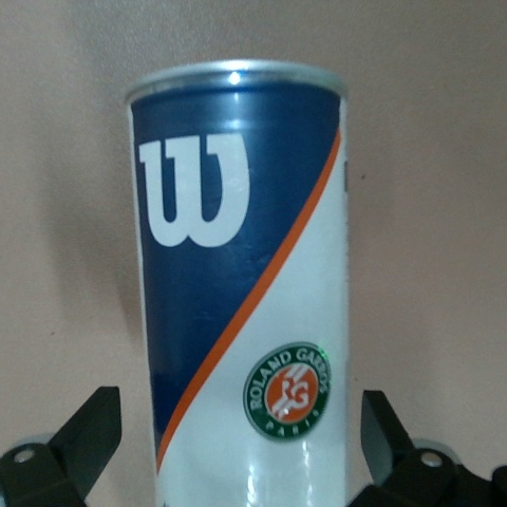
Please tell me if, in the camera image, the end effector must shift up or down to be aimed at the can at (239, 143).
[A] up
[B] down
A
